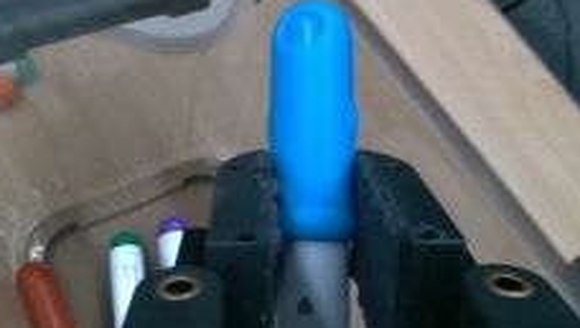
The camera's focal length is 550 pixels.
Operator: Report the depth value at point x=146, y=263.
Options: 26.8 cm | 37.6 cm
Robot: 26.8 cm
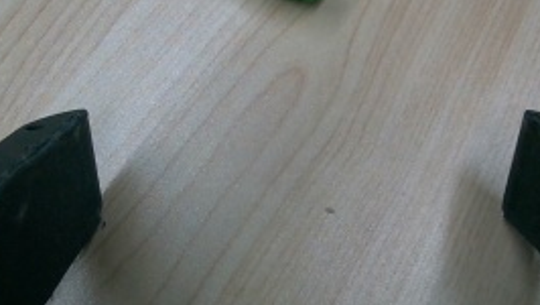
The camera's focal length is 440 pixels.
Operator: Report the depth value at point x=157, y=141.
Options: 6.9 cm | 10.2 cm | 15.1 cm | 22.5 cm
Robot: 10.2 cm
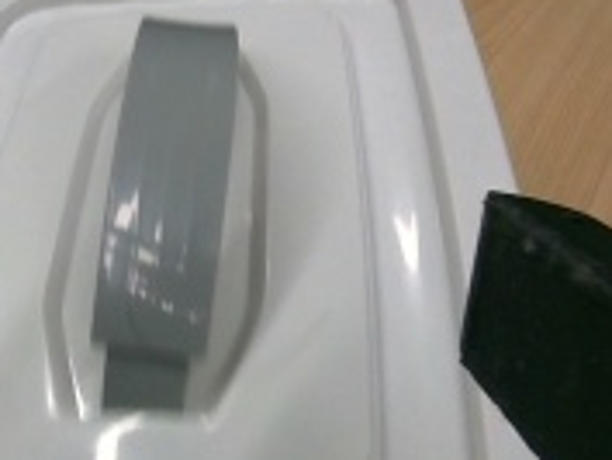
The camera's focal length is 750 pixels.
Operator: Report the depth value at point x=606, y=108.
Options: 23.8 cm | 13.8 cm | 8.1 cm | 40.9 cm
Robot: 40.9 cm
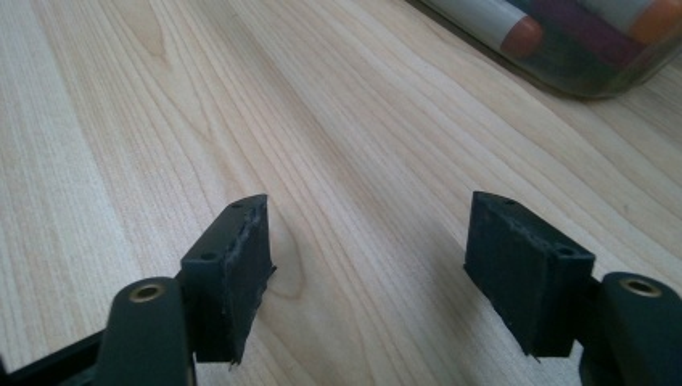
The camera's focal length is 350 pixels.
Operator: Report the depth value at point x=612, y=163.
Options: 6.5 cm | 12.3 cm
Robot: 12.3 cm
